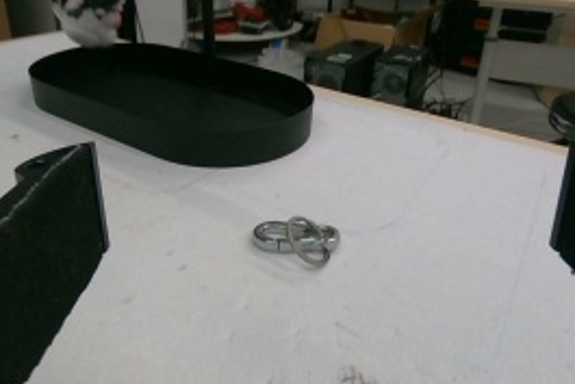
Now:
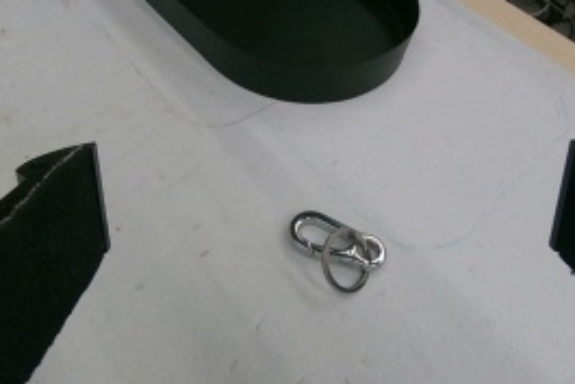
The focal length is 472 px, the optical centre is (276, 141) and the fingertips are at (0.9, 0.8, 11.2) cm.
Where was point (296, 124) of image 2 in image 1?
[238, 179]
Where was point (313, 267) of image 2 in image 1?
[282, 258]
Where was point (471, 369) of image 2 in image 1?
[437, 295]
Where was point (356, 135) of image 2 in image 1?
[290, 178]
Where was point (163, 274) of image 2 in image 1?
[148, 288]
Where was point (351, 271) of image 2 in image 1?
[314, 254]
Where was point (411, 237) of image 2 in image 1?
[356, 226]
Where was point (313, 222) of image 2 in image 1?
[273, 227]
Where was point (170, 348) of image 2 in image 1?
[168, 336]
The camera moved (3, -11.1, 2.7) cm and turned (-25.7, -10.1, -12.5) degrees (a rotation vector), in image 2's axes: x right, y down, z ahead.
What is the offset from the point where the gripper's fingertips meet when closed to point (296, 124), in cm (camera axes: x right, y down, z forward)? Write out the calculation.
Match in image 1: (238, 179)
Lens distortion: small
Without the rotation = (238, 179) rotated by (25.7, 10.1, 12.5) degrees = (339, -40)
Parallax in y = -40 - 124 = -164 px
Pixels from centre = -40 - 141 = -181 px
Depth = (focal length * move down - pixels from centre * move ahead) / parallax = (472 * (-11.1) - (-181) * 2.7) / (-164) = (-5239.2 - (-488.7)) / (-164) = -4750.5 / (-164) = 29.0 cm
Right of the camera = (x - centre x) * depth / focal length = (296 - 276) * 29.0 / 472 = 1.2 cm
Down from the camera = (y - centre y) * depth / focal length = (124 - 141) * 29.0 / 472 = -1.0 cm
From the fingertips = (right, down, depth) - fingertips = (1.2, -1.0, 29.0) - (0.9, 0.8, 11.2) = (0.3, -1.8, 17.8) cm
Would closing now pinch that exact spot? no
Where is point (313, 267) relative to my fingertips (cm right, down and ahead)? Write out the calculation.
Match in image 1: (282, 258)
Lens distortion: small
Without the rotation = (282, 258) rotated by (25.7, 10.1, 12.5) degrees = (364, 52)
Parallax in y = 52 - 267 = -215 px
Pixels from centre = 52 - 141 = -89 px
Depth = (focal length * move down - pixels from centre * move ahead) / parallax = (472 * (-11.1) - (-89) * 2.7) / (-215) = (-5239.2 - (-240.3)) / (-215) = -4998.9 / (-215) = 23.3 cm
Right of the camera = (x - centre x) * depth / focal length = (313 - 276) * 23.3 / 472 = 1.8 cm
Down from the camera = (y - centre y) * depth / focal length = (267 - 141) * 23.3 / 472 = 6.2 cm
From the fingertips = (right, down, depth) - fingertips = (1.8, 6.2, 23.3) - (0.9, 0.8, 11.2) = (0.9, 5.4, 12.1) cm
Would closing now pinch that exact spot? no
